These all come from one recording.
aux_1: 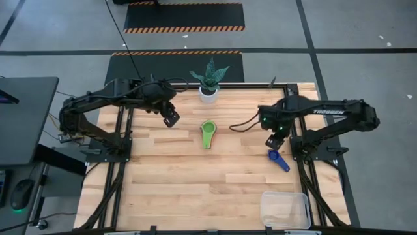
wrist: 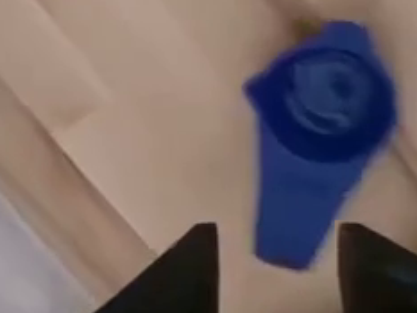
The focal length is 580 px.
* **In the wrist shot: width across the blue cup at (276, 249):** 50mm
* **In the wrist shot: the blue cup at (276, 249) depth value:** 272mm
